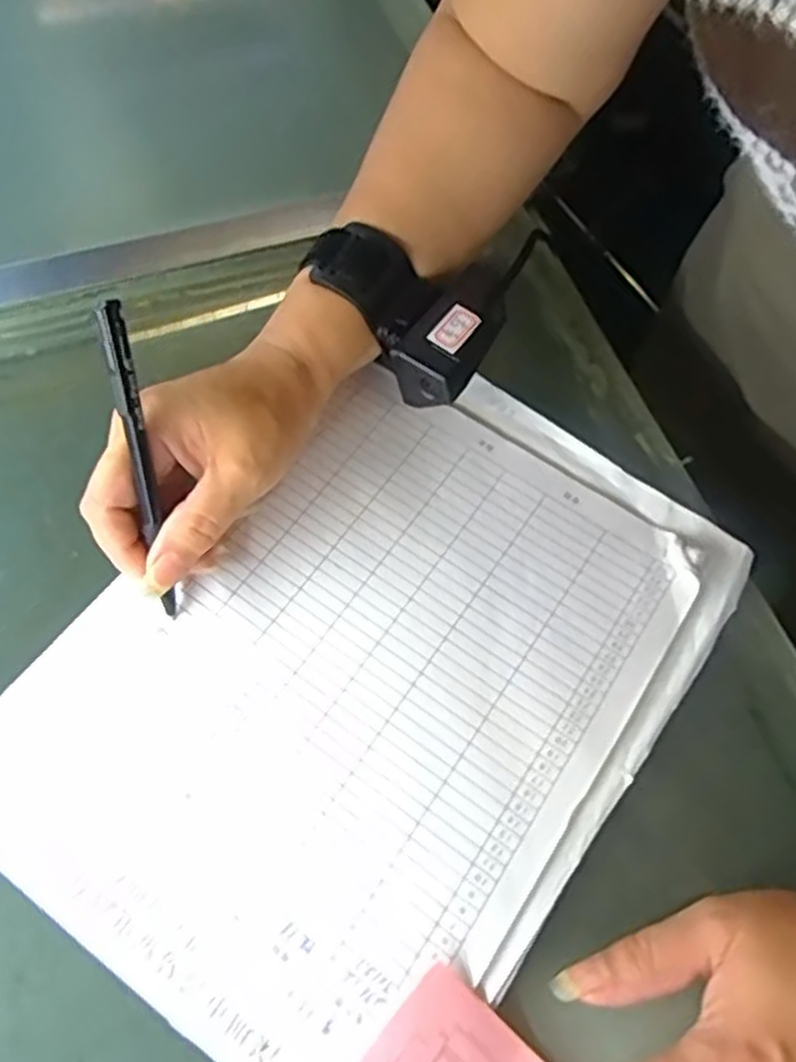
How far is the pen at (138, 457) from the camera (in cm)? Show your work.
Edges: (106, 299), (172, 616)
True size across the line of sight ≈ 13.1 cm
Size in pixels = √((172 - 106)² + (616 - 299)²) = 324 px
Focal length ≈ 790 px
Distance = focal length × true size / size in pixels = 790 × 13.1 / 324 = 31.9 cm
